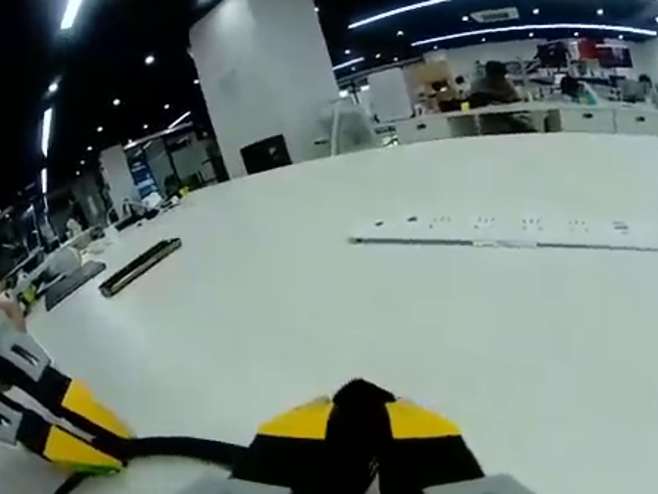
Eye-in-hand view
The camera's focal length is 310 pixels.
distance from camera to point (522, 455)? The depth is 7.9 cm.
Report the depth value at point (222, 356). Roughly 19.2 cm from the viewpoint.
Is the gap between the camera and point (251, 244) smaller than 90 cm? Yes.
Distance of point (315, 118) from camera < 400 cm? Yes.
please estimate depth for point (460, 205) Looks like 31.0 cm.
